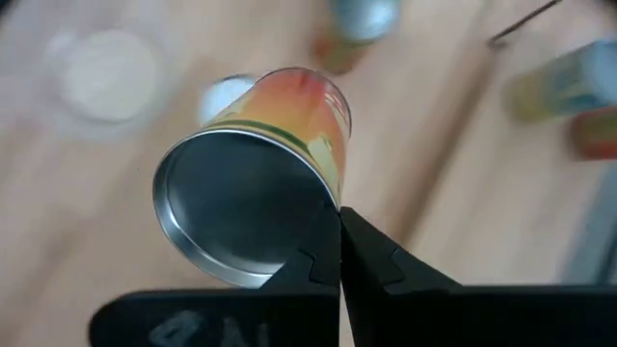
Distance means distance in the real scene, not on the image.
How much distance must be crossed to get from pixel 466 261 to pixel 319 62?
0.980 feet

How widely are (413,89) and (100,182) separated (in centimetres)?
39.6

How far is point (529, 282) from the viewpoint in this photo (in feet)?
1.268

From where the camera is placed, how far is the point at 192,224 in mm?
122

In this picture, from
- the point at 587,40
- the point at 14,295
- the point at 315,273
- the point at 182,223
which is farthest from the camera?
the point at 587,40

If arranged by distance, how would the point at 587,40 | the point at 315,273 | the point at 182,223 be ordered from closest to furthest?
the point at 315,273
the point at 182,223
the point at 587,40

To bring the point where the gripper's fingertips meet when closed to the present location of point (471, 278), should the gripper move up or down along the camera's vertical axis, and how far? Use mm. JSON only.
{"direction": "down", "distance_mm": 106}

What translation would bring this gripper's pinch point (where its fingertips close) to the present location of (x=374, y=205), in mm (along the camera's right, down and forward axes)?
(73, 22, 291)

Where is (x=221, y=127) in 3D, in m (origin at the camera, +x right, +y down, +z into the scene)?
(-0.027, -0.015, 0.097)

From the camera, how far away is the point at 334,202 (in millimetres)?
101

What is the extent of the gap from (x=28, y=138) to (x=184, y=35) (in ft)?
0.656

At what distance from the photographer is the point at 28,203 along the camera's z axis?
325 millimetres

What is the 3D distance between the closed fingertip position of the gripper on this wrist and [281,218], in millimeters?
27

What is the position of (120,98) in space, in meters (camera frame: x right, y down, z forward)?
(-0.203, -0.081, 0.334)

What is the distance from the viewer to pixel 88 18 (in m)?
0.330

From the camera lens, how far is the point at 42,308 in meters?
0.323

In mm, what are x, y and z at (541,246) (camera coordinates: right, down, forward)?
(295, 91, 392)

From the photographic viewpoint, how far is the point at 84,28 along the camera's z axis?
33.2 cm

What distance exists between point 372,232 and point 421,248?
1.010ft

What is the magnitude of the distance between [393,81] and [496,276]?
276 mm

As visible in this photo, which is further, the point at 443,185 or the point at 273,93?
the point at 443,185

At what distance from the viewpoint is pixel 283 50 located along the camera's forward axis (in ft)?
1.265

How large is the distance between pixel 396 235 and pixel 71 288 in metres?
0.376

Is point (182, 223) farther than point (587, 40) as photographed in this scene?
No

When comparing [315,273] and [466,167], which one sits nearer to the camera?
[315,273]

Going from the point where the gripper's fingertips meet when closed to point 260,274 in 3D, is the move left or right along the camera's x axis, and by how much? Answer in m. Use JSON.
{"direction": "left", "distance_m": 0.030}

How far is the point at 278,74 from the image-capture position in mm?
154
